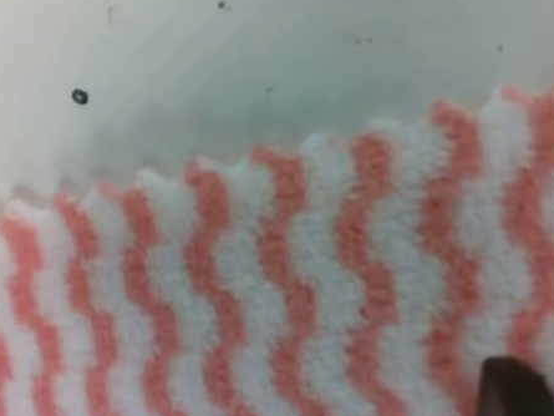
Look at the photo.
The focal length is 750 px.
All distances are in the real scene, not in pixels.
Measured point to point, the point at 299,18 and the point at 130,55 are 2.8 cm apart.
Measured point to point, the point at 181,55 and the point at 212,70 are 0.5 cm apart.
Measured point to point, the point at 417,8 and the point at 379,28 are 0.6 cm apart.
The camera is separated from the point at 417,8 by 10.3 cm.
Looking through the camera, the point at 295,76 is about 11.1 cm away.
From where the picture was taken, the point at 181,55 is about 11.6 cm away.
